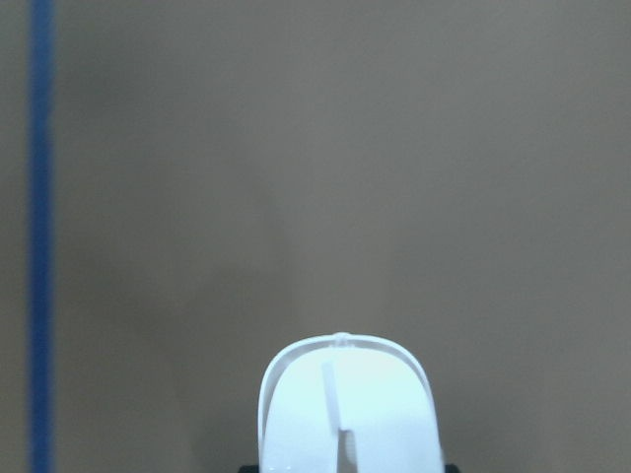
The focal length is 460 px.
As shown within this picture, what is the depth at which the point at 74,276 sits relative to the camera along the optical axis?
205mm

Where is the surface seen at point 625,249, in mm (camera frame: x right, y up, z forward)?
(146, -5, 215)

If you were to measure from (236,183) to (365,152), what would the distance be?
2.42 inches

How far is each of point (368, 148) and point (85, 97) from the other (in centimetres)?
13.3

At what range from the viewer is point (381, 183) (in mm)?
211

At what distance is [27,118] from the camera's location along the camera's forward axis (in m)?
0.208

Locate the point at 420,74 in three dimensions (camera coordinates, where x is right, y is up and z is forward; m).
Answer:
(0.049, 0.077, 0.215)

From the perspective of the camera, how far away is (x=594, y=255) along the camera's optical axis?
214 millimetres

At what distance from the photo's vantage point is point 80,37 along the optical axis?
211 millimetres

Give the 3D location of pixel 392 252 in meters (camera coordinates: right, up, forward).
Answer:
(0.035, -0.007, 0.209)

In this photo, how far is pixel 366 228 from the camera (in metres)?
0.210

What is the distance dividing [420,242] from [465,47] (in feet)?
0.315

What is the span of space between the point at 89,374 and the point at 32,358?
26 millimetres

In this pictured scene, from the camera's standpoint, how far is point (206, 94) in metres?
0.213

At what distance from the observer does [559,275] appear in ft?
0.695

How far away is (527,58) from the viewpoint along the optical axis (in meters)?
0.219

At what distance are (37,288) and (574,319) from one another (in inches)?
9.58

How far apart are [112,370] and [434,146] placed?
0.178m
